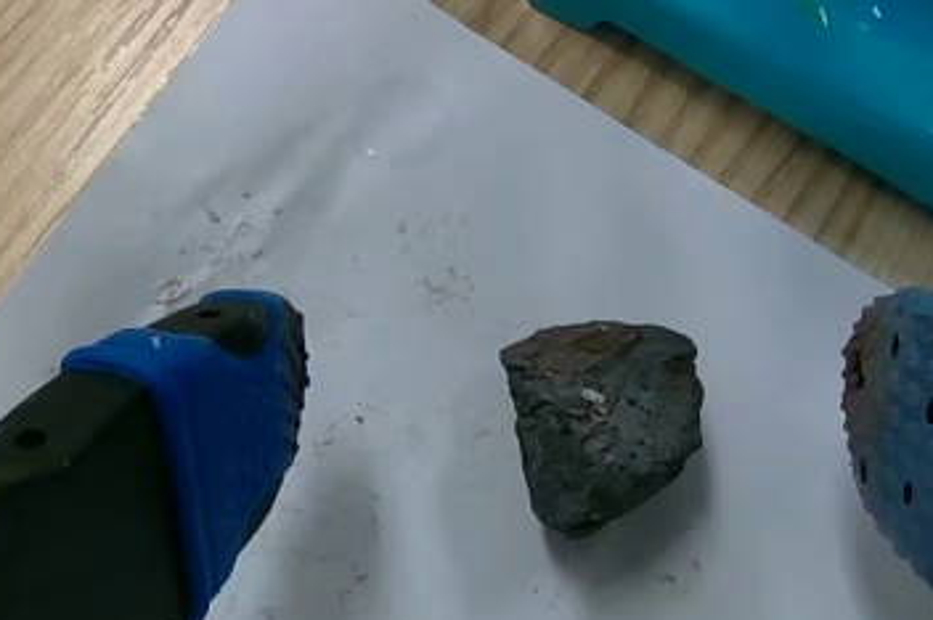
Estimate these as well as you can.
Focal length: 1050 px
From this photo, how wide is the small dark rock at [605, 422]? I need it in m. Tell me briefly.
0.022 m wide.
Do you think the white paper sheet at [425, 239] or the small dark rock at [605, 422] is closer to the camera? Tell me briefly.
It looks like the small dark rock is nearer.
